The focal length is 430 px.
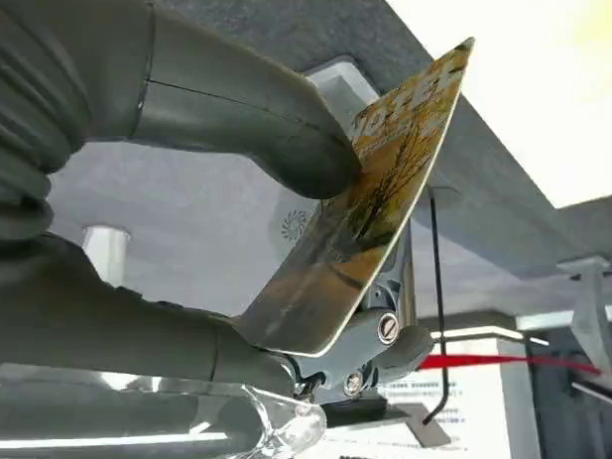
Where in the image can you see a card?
(365, 214)

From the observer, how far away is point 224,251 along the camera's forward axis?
300.0 centimetres

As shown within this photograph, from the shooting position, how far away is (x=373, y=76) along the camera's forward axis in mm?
1401

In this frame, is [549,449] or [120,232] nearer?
[120,232]

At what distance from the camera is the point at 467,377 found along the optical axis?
4869 millimetres

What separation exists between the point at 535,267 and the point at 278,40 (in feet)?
9.801

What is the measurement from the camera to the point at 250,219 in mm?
2495

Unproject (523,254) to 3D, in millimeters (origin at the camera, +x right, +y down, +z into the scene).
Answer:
(1614, 183, 3048)

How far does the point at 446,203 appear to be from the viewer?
2.302 meters

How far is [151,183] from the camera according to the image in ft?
6.961

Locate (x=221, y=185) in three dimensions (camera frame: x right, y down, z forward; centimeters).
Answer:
(-40.4, -21.2, 213.3)

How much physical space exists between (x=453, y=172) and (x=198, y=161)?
1168 mm

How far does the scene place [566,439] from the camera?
5.018 m

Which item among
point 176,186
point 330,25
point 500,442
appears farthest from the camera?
point 500,442

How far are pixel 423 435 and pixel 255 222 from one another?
1.429 meters

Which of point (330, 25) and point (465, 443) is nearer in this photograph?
point (330, 25)

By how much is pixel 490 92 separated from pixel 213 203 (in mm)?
2092

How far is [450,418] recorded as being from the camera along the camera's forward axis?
190.82 inches
